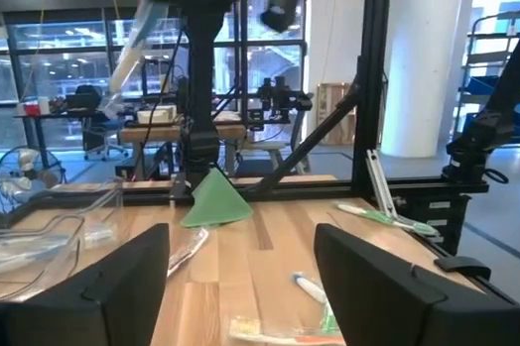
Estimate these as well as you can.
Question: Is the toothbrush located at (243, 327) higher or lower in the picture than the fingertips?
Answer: lower

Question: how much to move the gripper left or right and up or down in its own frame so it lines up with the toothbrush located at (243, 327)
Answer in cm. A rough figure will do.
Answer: 2 to the right, 21 down

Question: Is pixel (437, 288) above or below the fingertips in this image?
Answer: below

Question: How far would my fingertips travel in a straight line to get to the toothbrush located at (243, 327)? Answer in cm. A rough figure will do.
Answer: 27

